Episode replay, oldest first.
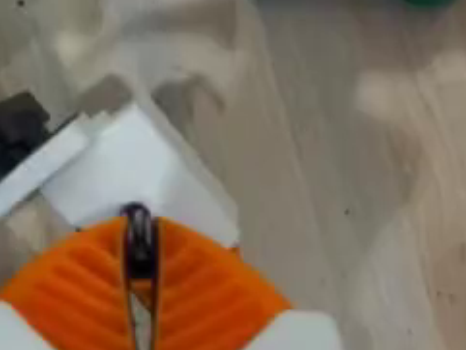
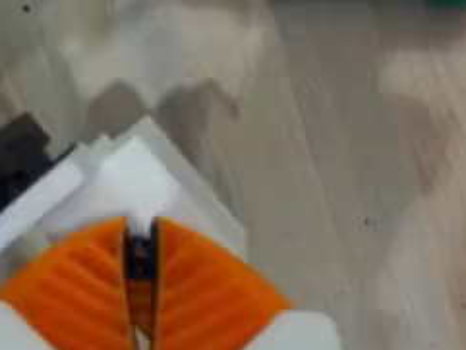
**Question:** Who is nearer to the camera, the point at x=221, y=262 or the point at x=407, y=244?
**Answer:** The point at x=221, y=262

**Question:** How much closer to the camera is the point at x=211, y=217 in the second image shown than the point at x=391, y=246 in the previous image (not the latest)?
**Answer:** 19.2 cm

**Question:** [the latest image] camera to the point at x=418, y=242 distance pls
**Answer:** About 37.9 cm

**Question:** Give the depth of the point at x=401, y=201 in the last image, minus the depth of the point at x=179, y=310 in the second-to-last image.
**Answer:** 20.1 cm

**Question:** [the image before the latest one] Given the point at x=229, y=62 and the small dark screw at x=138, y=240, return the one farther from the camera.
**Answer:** The point at x=229, y=62

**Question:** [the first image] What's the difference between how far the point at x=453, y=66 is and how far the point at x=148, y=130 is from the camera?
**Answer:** About 17.0 cm

